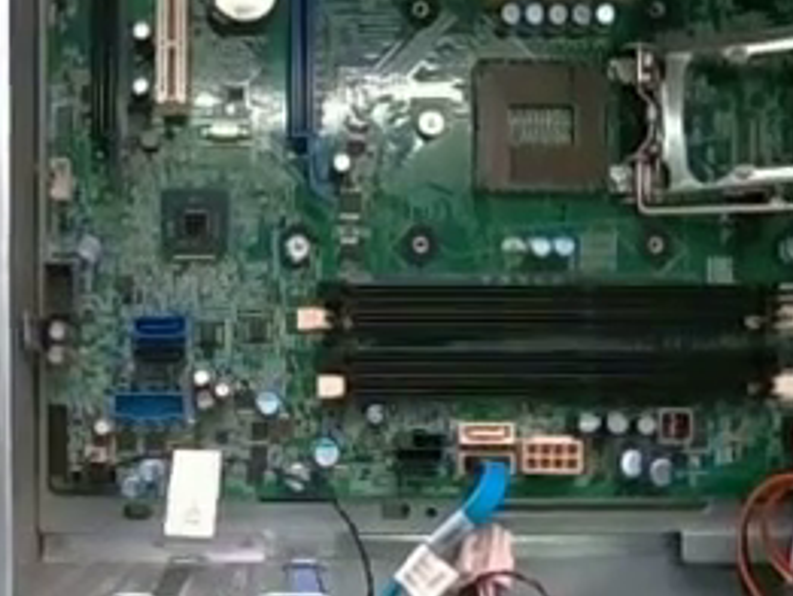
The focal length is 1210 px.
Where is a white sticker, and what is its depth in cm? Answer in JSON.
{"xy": [189, 469], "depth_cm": 32.8}
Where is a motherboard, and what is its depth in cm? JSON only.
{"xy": [360, 259], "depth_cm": 38.2}
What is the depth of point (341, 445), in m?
0.38
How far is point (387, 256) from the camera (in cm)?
38.2
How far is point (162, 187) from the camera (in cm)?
38.2
